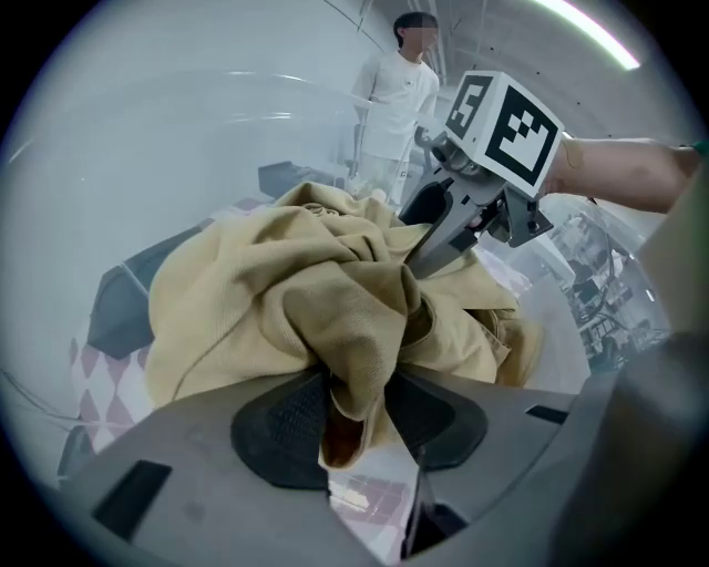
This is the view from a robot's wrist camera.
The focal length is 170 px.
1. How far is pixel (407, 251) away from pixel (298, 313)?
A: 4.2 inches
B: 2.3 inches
A
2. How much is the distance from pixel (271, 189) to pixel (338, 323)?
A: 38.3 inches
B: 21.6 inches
B
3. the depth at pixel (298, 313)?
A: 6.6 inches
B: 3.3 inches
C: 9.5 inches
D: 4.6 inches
B
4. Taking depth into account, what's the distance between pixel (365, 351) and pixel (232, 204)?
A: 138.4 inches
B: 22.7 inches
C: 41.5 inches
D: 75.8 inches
B
